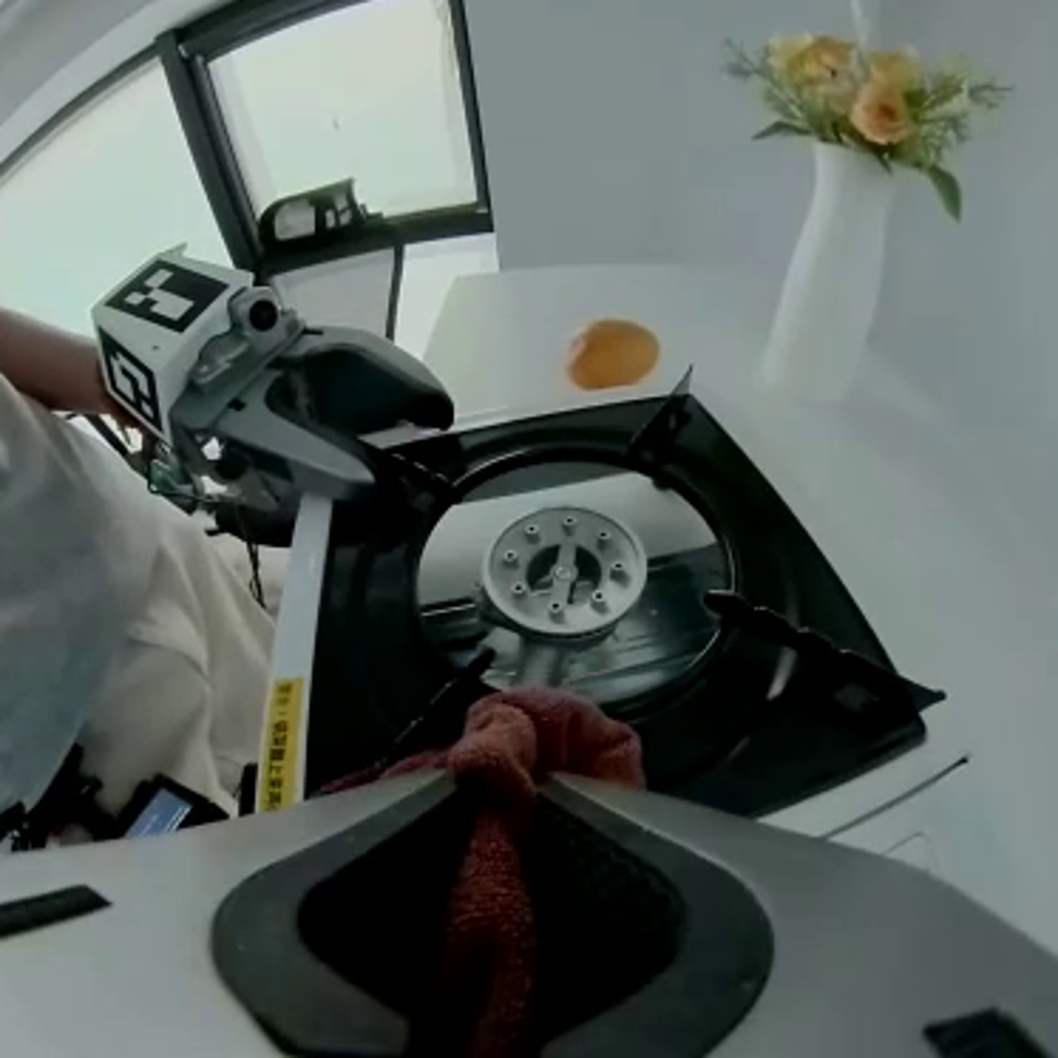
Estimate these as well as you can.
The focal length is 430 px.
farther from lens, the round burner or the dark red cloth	The round burner.
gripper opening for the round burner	2.6 inches.
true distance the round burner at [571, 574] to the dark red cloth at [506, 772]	4.0 inches.
